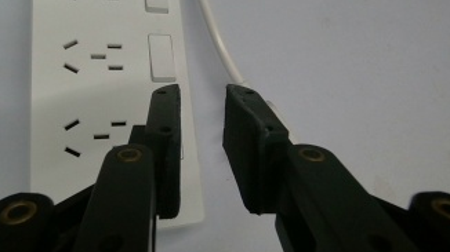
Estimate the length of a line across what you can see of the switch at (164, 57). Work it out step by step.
Actual span ≈ 1.3 cm
Opposite edges: (151, 59), (173, 57)
Span in the image = sqrt((173 - 151)^2 + (59 - 57)^2) = 22 px
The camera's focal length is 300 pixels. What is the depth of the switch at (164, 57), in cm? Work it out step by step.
Depth = focal length * actual span / span in the image = 300 * 1.3 / 22 = 17.7 cm
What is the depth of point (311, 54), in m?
0.24
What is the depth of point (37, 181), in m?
0.14
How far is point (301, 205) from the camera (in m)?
0.07
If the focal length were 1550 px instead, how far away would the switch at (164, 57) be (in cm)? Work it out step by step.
Depth = focal length * actual span / span in the image = 1550 * 1.3 / 22 = 91.6 cm
